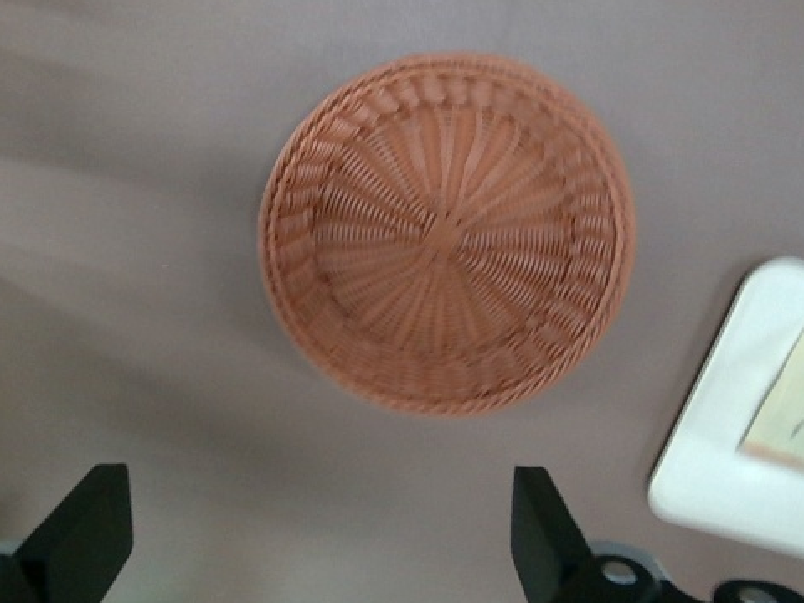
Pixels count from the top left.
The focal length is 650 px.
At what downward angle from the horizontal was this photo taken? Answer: Around 72°
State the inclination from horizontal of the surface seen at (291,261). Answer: Around 59°
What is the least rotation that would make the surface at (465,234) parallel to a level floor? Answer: Around 2°
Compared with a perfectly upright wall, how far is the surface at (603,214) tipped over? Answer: Around 28°
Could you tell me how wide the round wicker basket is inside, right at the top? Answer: Around 27.3 cm
